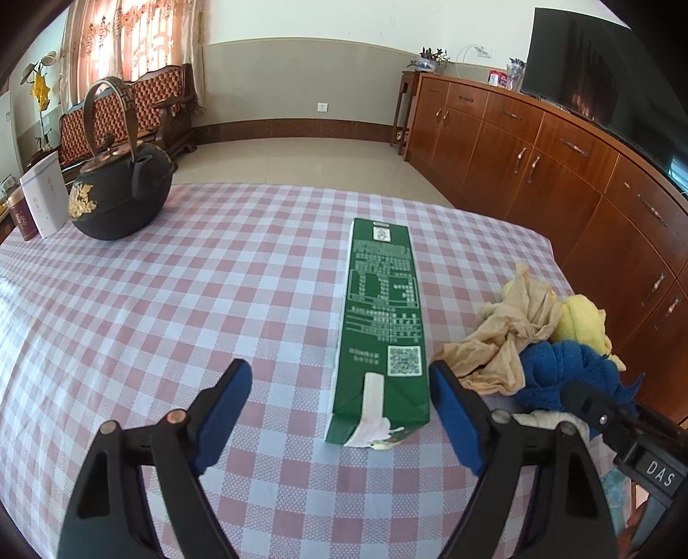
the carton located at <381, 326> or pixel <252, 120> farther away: pixel <252, 120>
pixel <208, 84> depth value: 1.53 metres
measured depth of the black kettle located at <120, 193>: 0.18 metres
